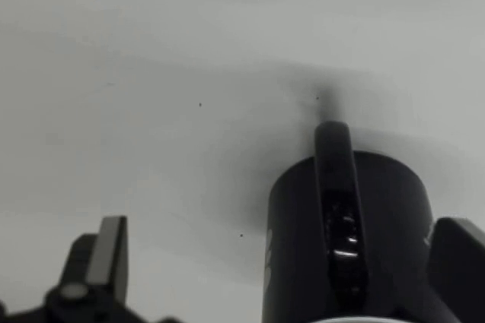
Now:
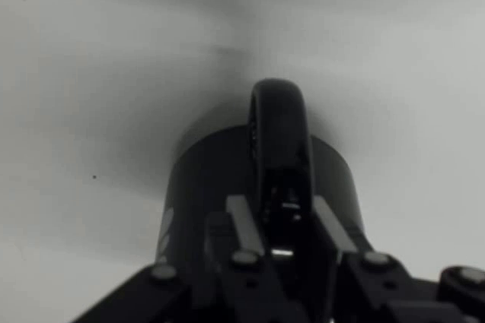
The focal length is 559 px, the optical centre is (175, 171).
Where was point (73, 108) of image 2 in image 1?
[226, 178]
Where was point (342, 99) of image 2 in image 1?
[455, 171]
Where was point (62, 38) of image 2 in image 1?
[223, 128]
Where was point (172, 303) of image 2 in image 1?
on the gripper
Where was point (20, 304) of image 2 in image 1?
out of view
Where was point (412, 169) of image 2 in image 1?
out of view
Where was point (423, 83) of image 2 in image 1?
out of view
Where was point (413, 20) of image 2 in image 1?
out of view
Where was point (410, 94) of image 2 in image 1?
out of view
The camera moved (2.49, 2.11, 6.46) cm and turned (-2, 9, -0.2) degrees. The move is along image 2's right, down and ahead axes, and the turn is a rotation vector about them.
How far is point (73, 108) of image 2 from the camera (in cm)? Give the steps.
Same point in image 1: (226, 178)
Lens distortion: small
Corrected for the turn = (226, 178) rotated by (2, -9, 0.2) degrees = (138, 158)
Shift in x = 138 - 73 = 65 px
Pixels from centre = 138 - 175 = -37 px
Depth = (focal length * move right - pixels from centre * move ahead) / shift = (559 * 2.49 - (-37) * 6.46) / 65 = (1391.91 - (-239.02)) / 65 = 1630.93 / 65 = 25.1 cm
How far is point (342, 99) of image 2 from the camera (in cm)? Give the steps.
Same point in image 1: (455, 171)
Lens distortion: small
Corrected for the turn = (455, 171) rotated by (2, -9, 0.2) degrees = (353, 153)
Shift in y = 153 - 99 = 54 px
Pixels from centre = 153 - 171 = -18 px
Depth = (focal length * move down - pixels from centre * move ahead) / shift = (559 * 2.11 - (-18) * 6.46) / 54 = (1179.49 - (-116.28)) / 54 = 1295.77 / 54 = 24.0 cm
